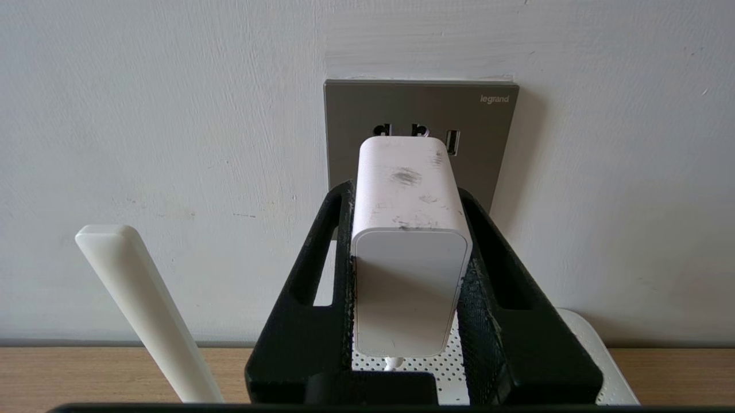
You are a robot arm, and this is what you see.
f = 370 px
At its longest, the adapter measures roughly 7.2 centimeters.
Seen from the camera, of the wall socket and the adapter the further one is the wall socket.
For the adapter, the width is 3.0 centimeters.
